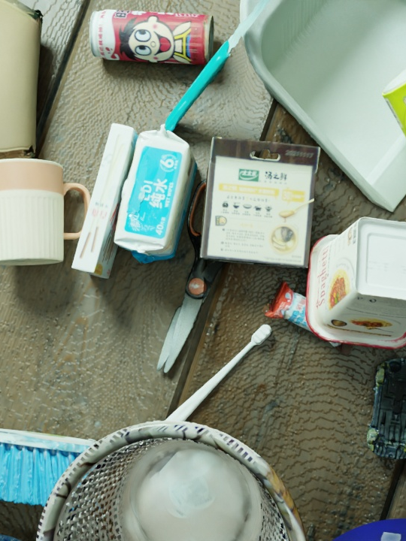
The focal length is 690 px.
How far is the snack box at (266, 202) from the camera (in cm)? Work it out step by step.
Edge pixels: (268, 141), (256, 263)
Actual size ≈ 12.9 cm
Size in the image = √((268 - 256)² + (263 - 141)²) = 123 px
Distance = focal length × actual size / size in the image = 690 × 12.9 / 123 = 72.4 cm
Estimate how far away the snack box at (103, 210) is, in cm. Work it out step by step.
Edge pixels: (128, 125), (89, 273)
Actual size ≈ 16.4 cm
Size in the image = √((128 - 89)² + (273 - 125)²) = 153 px
Distance = focal length × actual size / size in the image = 690 × 16.4 / 153 = 74.0 cm
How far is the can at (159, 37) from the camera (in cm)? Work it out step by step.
Edge pixels: (89, 33), (212, 40)
Actual size ≈ 13.7 cm
Size in the image = √((212 - 89)² + (40 - 33)²) = 123 px
Distance = focal length × actual size / size in the image = 690 × 13.7 / 123 = 76.9 cm
